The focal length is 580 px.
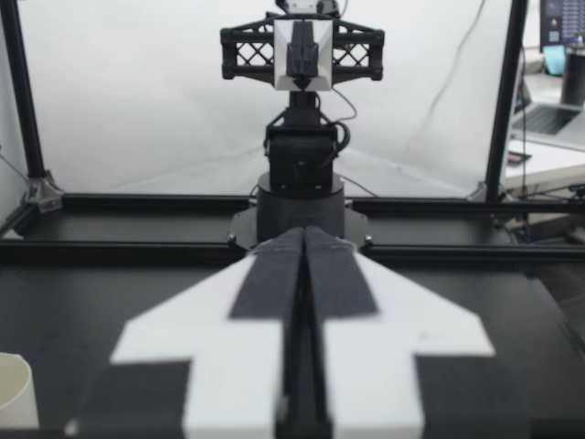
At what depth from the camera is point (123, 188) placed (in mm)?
982

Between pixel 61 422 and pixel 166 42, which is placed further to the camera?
pixel 166 42

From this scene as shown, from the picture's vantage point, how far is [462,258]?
0.794 meters

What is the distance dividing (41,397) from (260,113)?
55.4 cm

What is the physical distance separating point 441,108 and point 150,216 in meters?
0.497

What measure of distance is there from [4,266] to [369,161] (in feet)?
1.874

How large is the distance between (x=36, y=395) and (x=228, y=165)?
1.725 feet

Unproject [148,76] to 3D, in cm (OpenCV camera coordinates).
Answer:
(-25.3, -21.8, 91.0)

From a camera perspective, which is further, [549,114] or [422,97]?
[549,114]

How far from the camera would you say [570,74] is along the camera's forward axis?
5.314 feet

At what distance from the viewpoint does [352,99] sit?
0.942m

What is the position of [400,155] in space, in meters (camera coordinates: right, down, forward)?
(0.152, -0.102, 0.987)

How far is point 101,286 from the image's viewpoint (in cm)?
70.3

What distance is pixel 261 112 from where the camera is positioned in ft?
3.095

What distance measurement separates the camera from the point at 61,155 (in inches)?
37.11

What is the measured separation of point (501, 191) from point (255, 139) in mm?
422

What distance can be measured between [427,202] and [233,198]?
313mm

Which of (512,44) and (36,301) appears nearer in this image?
(36,301)

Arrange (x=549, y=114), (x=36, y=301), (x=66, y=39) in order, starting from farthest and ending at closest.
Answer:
1. (x=549, y=114)
2. (x=66, y=39)
3. (x=36, y=301)

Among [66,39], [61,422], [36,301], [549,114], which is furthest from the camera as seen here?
[549,114]

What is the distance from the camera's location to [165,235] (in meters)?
0.841

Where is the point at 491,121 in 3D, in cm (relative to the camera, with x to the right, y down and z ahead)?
(29.8, -15.7, 96.3)

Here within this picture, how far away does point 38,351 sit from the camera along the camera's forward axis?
0.591m
